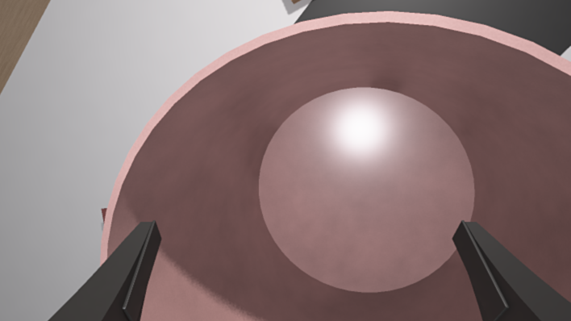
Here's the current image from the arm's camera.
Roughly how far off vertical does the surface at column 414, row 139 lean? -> 90°.
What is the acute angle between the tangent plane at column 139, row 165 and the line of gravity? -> 0°.
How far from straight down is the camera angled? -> 15°.
